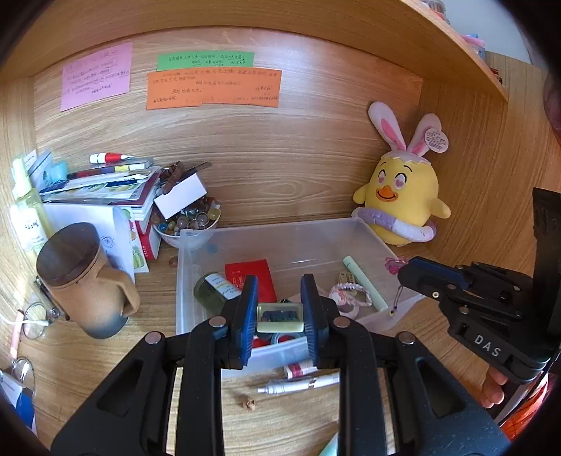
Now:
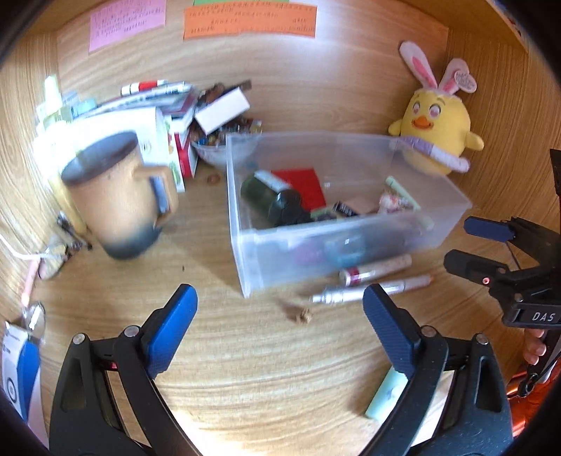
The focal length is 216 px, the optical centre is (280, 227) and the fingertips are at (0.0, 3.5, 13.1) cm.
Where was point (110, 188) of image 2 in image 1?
[79, 290]
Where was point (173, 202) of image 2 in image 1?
[134, 303]
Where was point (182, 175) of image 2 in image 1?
[145, 257]
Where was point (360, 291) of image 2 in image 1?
[301, 384]
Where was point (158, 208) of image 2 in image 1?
[123, 300]
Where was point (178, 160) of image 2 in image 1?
[141, 244]
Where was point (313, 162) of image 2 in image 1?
[267, 251]
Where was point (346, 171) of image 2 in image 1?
[302, 254]
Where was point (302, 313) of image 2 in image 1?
[247, 402]
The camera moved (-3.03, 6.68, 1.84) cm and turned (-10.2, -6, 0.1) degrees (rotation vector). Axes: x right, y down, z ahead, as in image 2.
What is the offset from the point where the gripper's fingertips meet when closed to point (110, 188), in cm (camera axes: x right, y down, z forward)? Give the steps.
Match in image 1: (79, 290)
Lens distortion: too large to triangulate
Depth ~ 13.7 cm
Right of the camera ~ -14.2 cm
Down from the camera ~ -3.2 cm
Offset = (right, down, depth) - fingertips = (-14.2, -3.2, 13.7) - (0.0, 3.5, 13.1) = (-14.2, -6.7, 0.6) cm
Between the fingers? no
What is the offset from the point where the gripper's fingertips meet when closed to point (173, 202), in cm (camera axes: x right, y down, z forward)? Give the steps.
Match in image 1: (134, 303)
Lens distortion: too large to triangulate
Depth ~ 17.9 cm
Right of the camera ~ -9.8 cm
Down from the camera ~ -2.2 cm
Offset = (right, down, depth) - fingertips = (-9.8, -2.2, 17.9) - (0.0, 3.5, 13.1) = (-9.8, -5.7, 4.8) cm
Between the fingers? no
